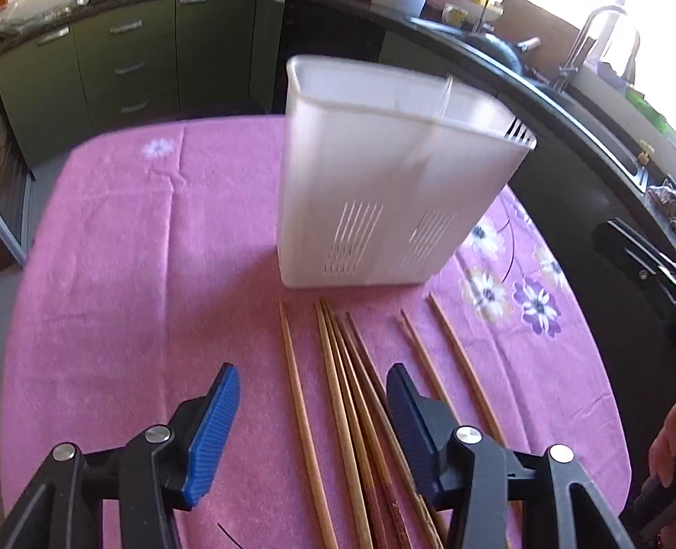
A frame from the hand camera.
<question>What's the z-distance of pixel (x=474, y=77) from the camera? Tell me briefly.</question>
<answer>Roughly 654 millimeters from the viewpoint.</answer>
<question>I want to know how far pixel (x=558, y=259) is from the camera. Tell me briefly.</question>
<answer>I'd say 672 millimeters.</answer>
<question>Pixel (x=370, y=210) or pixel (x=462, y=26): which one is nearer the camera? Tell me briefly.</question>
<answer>Pixel (x=370, y=210) is closest.</answer>
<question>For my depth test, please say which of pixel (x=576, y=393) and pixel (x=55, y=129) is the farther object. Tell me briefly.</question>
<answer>Pixel (x=55, y=129), I'd say.</answer>
